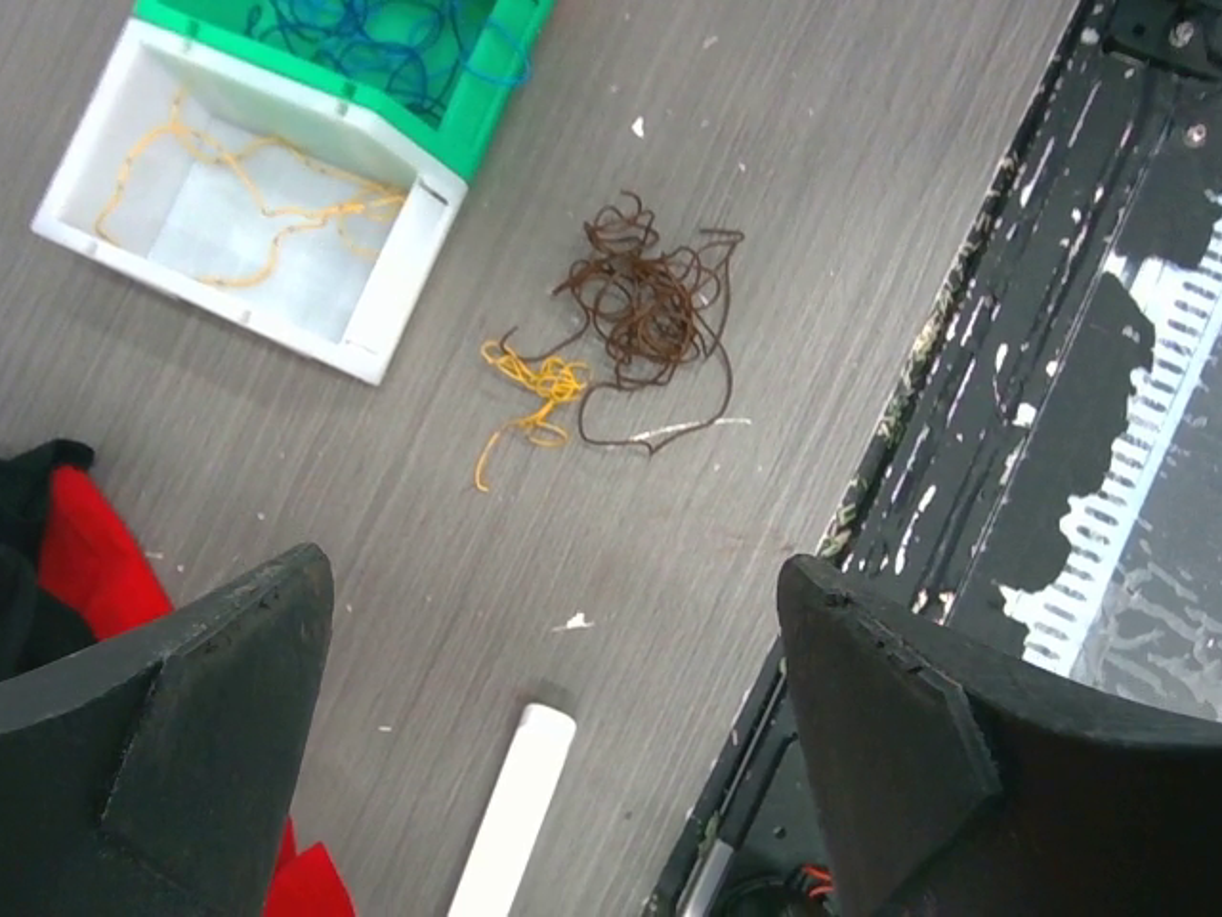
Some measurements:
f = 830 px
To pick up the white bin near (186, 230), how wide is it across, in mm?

119 millimeters

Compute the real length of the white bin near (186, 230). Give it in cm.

18.7 centimeters

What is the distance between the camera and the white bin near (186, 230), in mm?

483 millimeters

